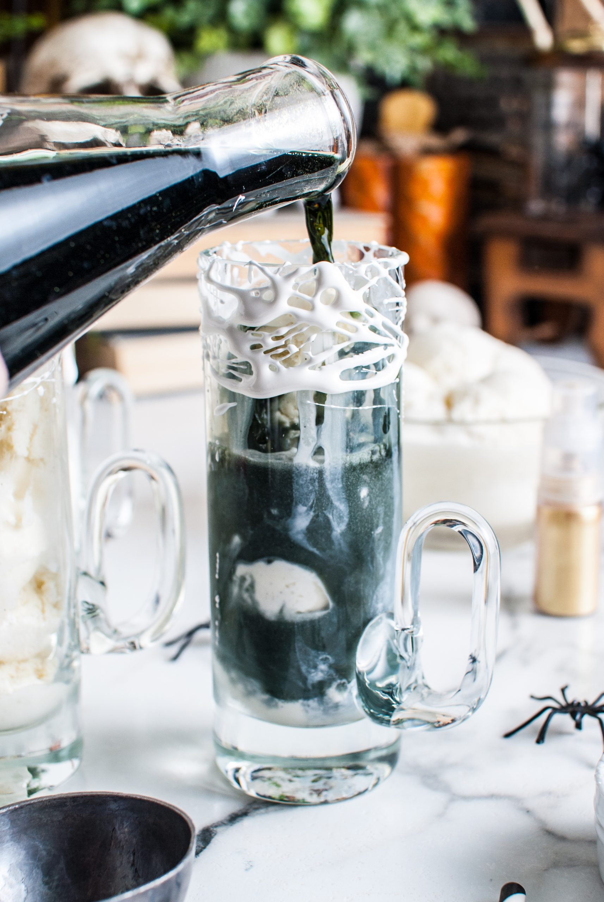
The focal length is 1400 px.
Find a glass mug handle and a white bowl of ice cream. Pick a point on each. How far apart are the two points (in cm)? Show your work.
Glass mug handle: pixel (403, 631), depth ≈ 42.4 cm
White bowl of ice cream: pixel (473, 427), depth ≈ 62.0 cm
Offset in the image plane ≈ 8.0 cm
Depth offset = 62.0 − 42.4 = 19.6 cm
Distance = √(offset in the image plane² + depth offset²) = √(8.0² + 19.6²) = 21.2 cm
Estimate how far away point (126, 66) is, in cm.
108.8
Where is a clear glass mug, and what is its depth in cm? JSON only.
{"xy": [321, 530], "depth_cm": 41.9}
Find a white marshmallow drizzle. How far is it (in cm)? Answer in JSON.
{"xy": [304, 319], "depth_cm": 40.4}
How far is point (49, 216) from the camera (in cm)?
36.4
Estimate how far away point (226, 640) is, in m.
0.44
